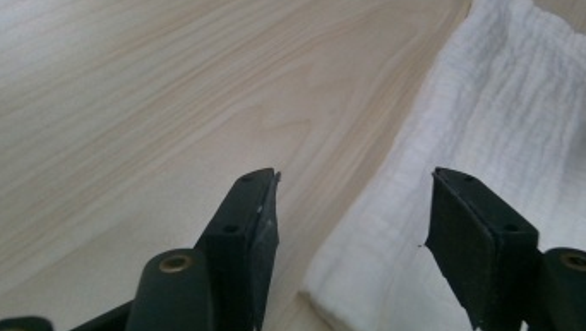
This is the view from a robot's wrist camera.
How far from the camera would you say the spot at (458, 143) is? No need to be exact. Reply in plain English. Measured from the camera, the spot at (458, 143) is 0.18 metres away.
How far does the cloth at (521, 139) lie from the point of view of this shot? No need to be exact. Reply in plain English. In camera coordinates, the cloth at (521, 139) has a depth of 0.20 metres.
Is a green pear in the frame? No.
